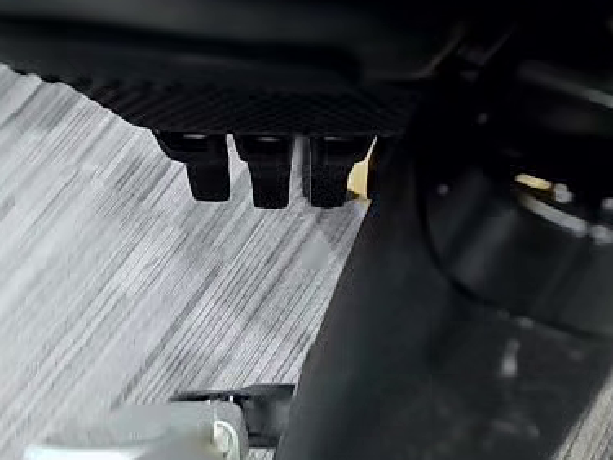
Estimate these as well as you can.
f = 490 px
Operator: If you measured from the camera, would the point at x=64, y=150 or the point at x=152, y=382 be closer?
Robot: Pretty sure it's the point at x=152, y=382.
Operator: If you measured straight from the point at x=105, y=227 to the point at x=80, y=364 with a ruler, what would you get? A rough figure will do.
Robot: ~176 mm
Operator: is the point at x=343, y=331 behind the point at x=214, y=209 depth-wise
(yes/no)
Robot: no
